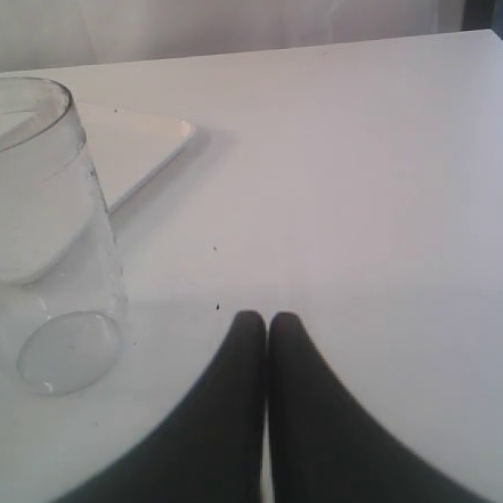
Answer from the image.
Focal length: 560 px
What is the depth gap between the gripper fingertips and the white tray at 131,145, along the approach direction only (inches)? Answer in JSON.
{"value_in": 16.5}
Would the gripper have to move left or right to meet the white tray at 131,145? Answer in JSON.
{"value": "left"}
